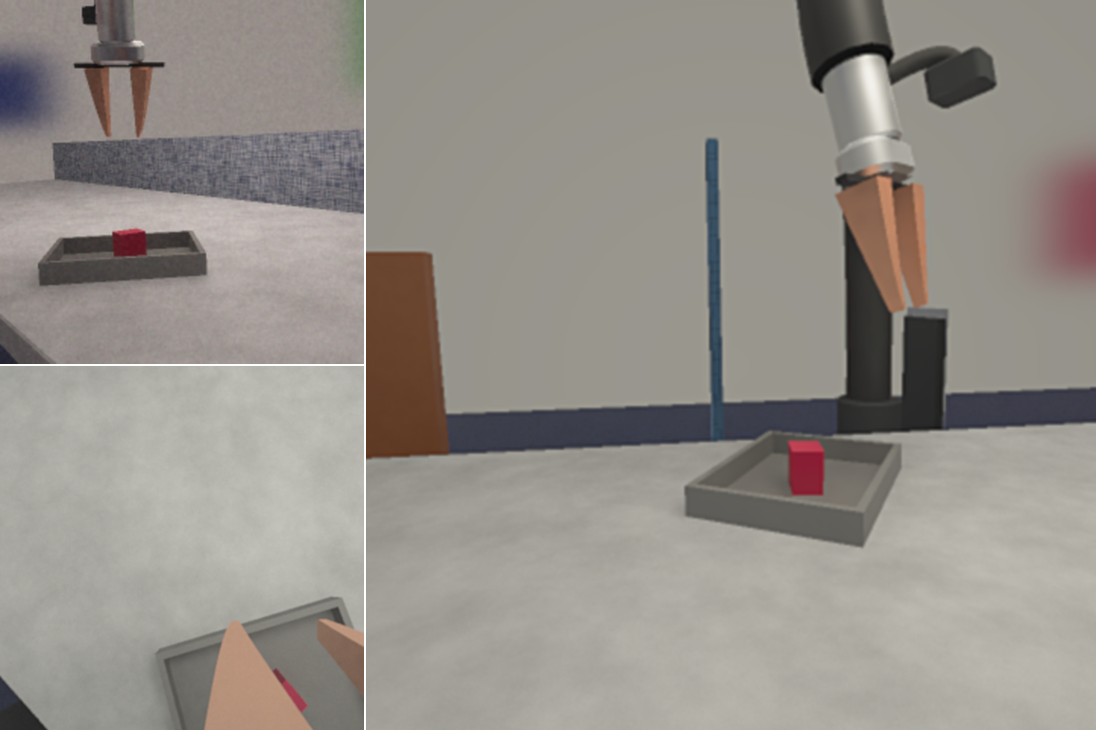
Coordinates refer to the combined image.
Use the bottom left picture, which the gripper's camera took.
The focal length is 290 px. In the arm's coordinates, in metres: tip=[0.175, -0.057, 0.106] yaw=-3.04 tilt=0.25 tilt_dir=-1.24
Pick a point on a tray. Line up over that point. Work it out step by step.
Tray: at (302, 668)
Spot straight below the gripper: (242, 606)
Error right in the image ≈ 0.054 m
Error up in the image ≈ -0.059 m
Image right, in the arm's axes = (cos(yaw), sin(yaw)) = (cos(-3.04), sin(-3.04)) = (-0.995, -0.101)
Image up, in the arm's axes = (-sin(yaw), cos(yaw)) = (0.101, -0.995)
Move = error right × image right + error up × image up = 0.054 × (-0.995, -0.101) + (-0.059) × (0.101, -0.995) = (-0.060, 0.053) m
New position = tip + move = (0.175, -0.057) + (-0.060, 0.053) = (0.115, -0.004) m
Length of the move = √((-0.060)² + 0.053²) = 0.080 m
Already lined up (within 0.02 m)? 0.080 ≥ 0.02, so no
